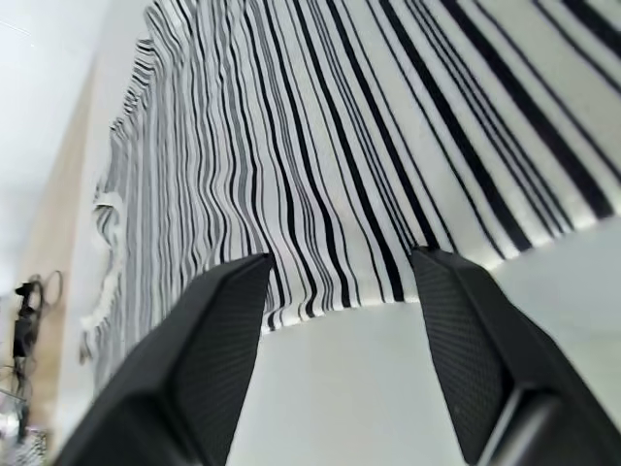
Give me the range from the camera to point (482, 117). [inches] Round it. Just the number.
4

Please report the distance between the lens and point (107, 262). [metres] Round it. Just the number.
0.34

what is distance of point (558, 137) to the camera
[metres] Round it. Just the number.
0.09

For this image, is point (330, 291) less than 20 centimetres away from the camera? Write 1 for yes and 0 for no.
1

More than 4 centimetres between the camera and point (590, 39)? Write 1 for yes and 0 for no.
1

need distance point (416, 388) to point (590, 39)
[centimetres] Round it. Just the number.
13

